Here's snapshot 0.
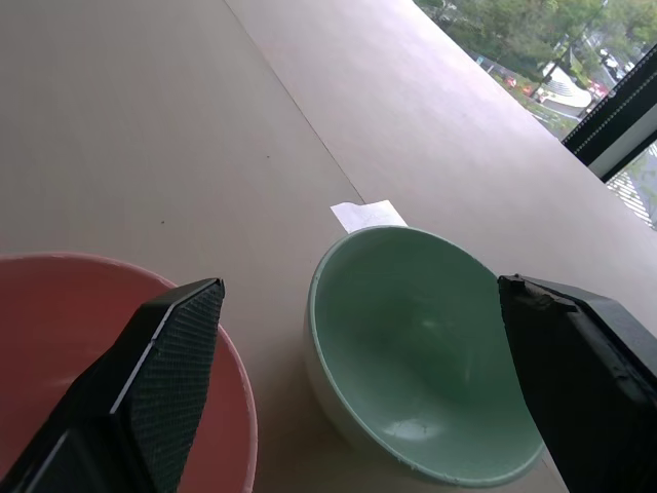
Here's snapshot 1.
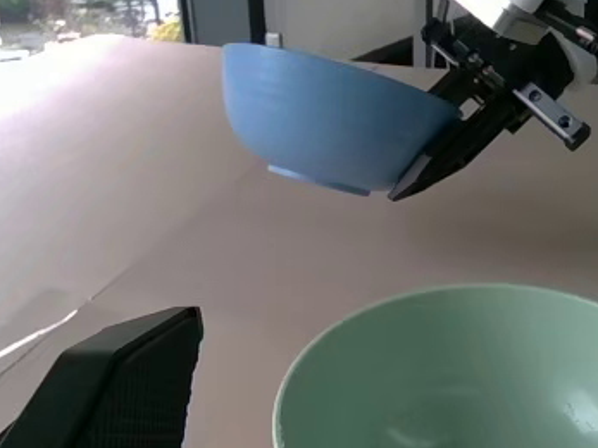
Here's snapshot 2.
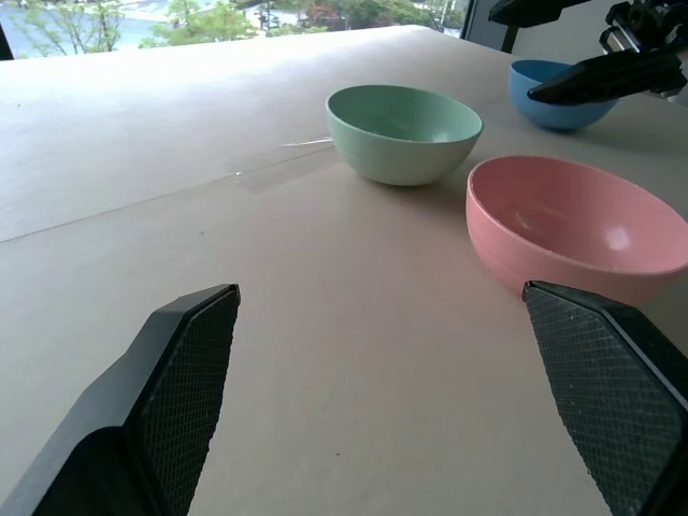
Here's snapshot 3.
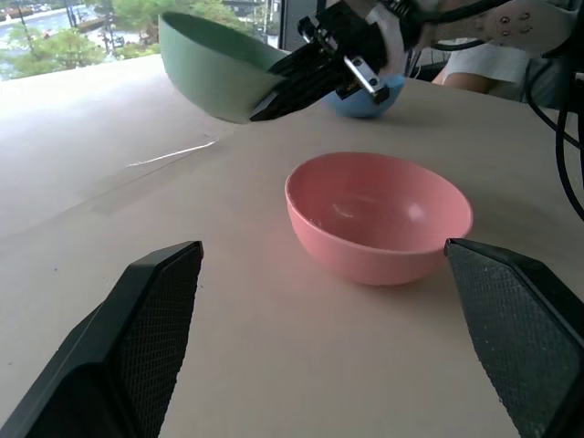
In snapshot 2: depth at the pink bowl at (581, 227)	30.5 centimeters
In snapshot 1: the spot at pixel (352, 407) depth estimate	24.8 centimeters
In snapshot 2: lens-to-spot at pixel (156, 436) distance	6.3 centimeters
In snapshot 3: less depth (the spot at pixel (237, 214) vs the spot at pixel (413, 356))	the spot at pixel (413, 356)
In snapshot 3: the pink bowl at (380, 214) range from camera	31.5 centimeters
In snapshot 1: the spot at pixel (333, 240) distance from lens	42.4 centimeters
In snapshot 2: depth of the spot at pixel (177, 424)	6.9 centimeters
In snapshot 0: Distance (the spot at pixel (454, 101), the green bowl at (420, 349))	39.6 centimeters
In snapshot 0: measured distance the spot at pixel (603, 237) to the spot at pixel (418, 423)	37.4 centimeters
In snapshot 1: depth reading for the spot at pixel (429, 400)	26.2 centimeters
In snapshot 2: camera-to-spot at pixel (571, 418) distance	8.2 centimeters
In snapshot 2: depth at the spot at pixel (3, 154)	37.0 centimeters
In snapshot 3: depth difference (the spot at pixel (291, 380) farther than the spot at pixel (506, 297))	12.6 centimeters
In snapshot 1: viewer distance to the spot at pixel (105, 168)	55.6 centimeters
